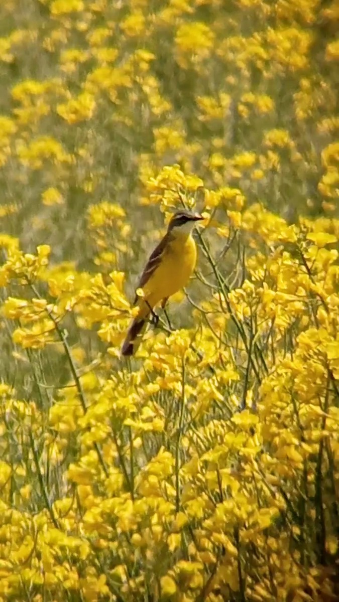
Jaw opening for the yellow wagtail seen at (163,274), in metres? Format: JSON
=> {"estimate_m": 0.04}
Give me the longest visible dimension of the yellow wagtail seen at (163,274). (Unit: metres) Format: JSON
=> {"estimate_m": 0.16}
